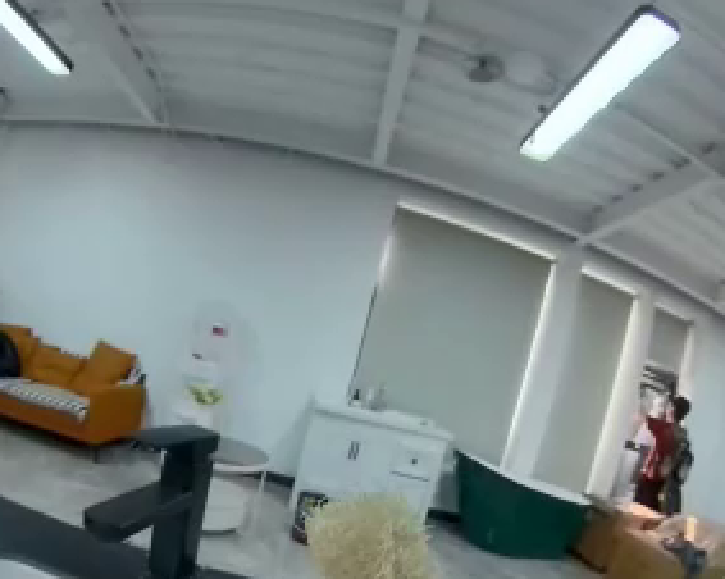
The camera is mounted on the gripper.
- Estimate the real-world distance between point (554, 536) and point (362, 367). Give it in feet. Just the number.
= 6.7
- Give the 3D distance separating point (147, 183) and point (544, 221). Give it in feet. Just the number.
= 11.1
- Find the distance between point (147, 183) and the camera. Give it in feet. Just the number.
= 10.5
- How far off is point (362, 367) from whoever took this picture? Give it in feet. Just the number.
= 10.3
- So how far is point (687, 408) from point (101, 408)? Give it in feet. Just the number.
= 15.7
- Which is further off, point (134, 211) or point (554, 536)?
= point (134, 211)
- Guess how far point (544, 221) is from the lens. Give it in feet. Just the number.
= 10.7
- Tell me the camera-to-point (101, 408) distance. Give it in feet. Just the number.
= 7.4
